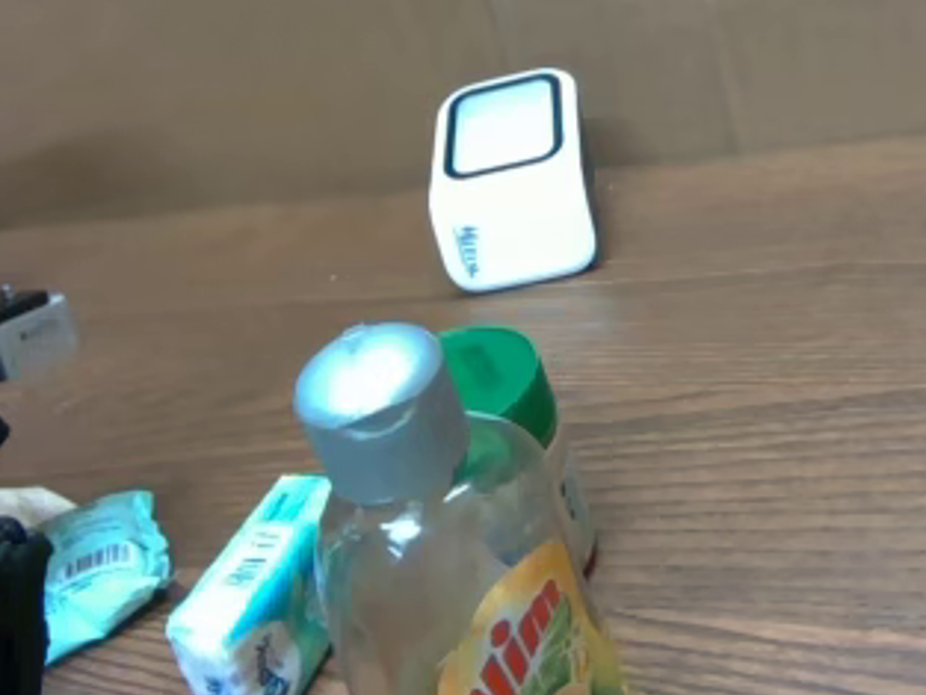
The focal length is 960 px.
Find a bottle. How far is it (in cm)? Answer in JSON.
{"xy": [477, 658], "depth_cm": 19.7}
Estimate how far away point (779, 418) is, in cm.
39.1
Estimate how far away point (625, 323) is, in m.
0.485
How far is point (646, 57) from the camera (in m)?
0.628
